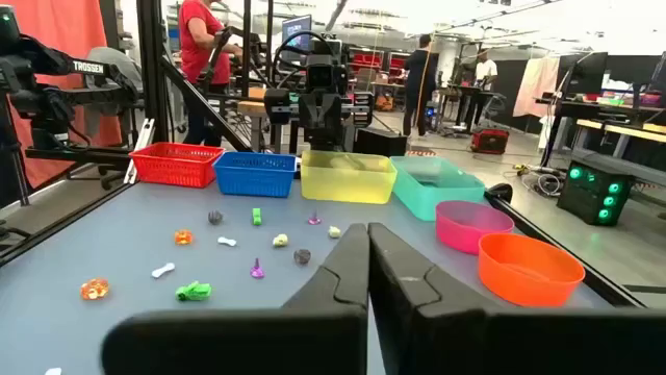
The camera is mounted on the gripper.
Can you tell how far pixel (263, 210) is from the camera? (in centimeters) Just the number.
56.0
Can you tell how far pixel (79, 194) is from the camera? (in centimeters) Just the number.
272.8
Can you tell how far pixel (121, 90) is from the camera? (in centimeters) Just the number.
95.4
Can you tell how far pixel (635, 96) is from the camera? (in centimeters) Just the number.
305.1
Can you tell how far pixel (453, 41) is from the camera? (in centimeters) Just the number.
410.4
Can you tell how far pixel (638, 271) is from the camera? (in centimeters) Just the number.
214.1
